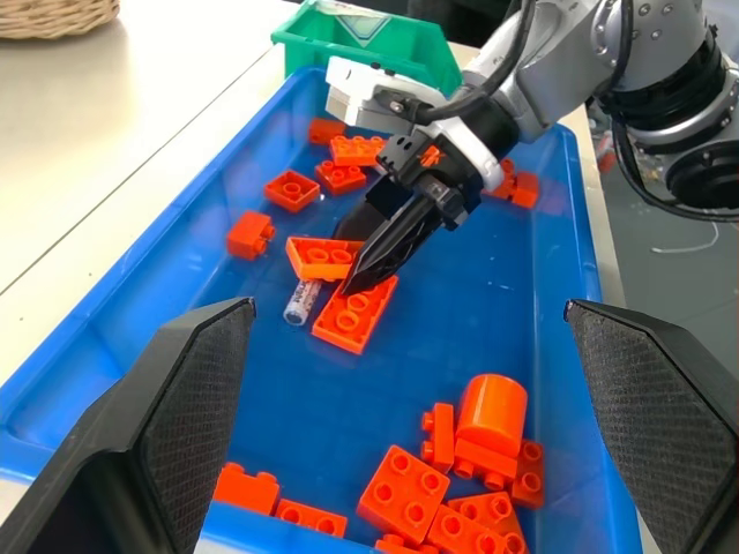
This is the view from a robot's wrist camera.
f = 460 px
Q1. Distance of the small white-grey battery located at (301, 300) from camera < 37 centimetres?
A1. yes

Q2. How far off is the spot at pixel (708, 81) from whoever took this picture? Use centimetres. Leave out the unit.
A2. 23.4

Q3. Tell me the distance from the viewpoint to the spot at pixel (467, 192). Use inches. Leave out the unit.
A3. 9.6

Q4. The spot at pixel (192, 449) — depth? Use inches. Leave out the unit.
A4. 2.7

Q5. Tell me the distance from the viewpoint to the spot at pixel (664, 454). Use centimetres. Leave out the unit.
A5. 6.9

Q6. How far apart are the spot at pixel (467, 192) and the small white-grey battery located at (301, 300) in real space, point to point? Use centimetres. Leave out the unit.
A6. 10.9

